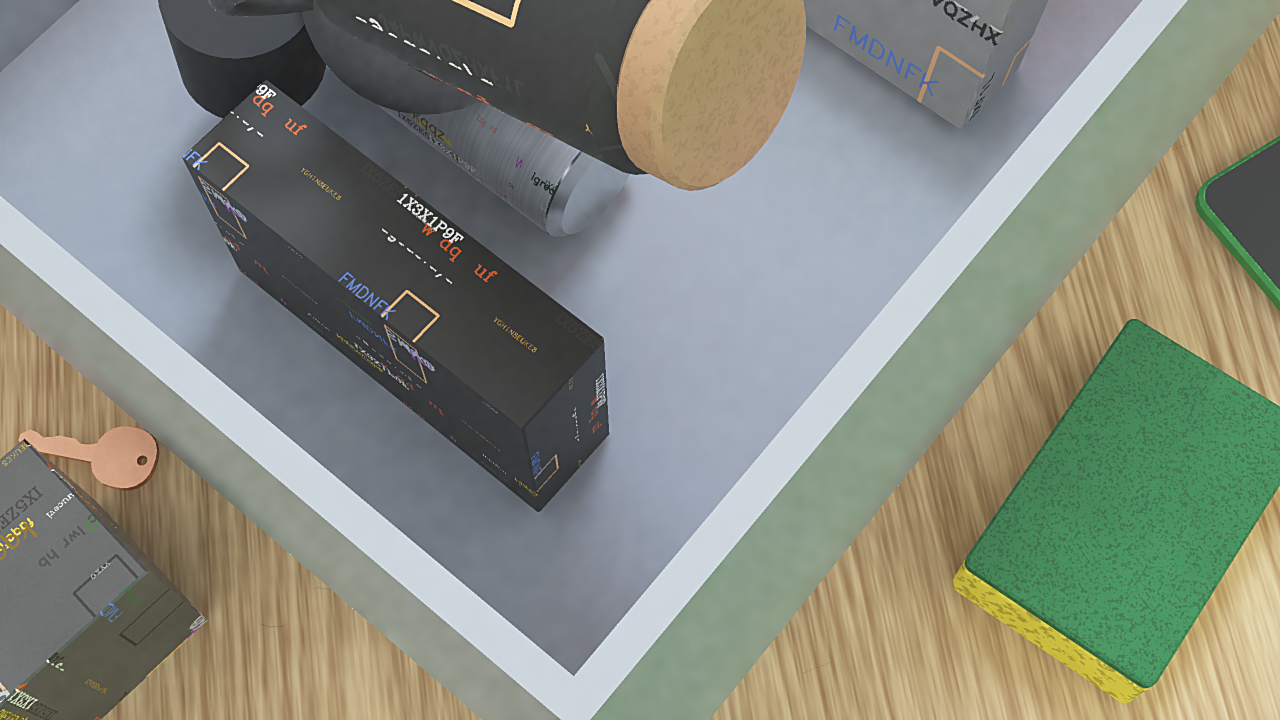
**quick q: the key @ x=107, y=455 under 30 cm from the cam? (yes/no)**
No

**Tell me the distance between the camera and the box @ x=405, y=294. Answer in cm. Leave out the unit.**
54.3

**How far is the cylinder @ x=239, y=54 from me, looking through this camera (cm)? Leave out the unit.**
57.8

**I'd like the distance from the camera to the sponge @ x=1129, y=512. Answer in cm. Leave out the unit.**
56.7

